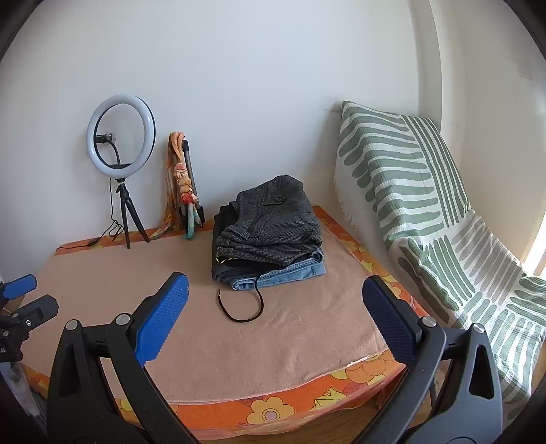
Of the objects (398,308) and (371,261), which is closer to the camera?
(398,308)

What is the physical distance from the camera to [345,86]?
66.1 centimetres

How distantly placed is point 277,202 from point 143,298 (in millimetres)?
418

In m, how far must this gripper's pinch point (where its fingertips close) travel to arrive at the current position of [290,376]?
0.263

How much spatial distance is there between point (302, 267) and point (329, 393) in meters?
0.285

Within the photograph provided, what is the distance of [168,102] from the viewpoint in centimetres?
53.0

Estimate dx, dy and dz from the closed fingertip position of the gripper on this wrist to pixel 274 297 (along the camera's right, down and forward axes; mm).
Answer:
(1, 139, 304)

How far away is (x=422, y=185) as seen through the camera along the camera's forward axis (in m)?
0.616

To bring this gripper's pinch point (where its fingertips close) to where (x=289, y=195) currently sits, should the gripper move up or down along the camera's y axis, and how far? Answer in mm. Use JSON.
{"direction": "up", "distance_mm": 88}

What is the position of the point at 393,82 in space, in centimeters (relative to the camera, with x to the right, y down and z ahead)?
(54.5, -60.6, 69.9)

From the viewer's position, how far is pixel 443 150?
28.13 inches

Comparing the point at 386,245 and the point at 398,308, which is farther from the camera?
the point at 386,245

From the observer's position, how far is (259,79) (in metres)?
0.580

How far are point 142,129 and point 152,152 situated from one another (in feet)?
0.289

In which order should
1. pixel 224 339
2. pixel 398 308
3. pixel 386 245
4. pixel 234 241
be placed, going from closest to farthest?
pixel 398 308
pixel 224 339
pixel 234 241
pixel 386 245

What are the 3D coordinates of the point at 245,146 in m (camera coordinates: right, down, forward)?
(-0.093, -0.230, 0.667)

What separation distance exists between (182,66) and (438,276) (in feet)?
3.235

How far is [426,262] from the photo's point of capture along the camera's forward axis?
44.4cm

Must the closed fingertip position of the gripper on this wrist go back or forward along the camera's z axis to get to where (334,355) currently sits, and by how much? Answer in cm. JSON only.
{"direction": "forward", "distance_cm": 16.8}

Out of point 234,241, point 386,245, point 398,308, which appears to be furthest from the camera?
point 386,245

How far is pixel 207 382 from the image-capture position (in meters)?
0.252

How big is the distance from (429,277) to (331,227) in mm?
360

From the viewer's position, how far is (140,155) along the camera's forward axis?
48.3 cm

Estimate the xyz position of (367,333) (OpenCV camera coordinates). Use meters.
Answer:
(0.178, 0.224, 0.330)

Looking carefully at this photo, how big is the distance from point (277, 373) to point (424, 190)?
0.724 m

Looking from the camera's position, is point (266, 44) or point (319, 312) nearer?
point (319, 312)

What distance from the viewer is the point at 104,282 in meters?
0.429
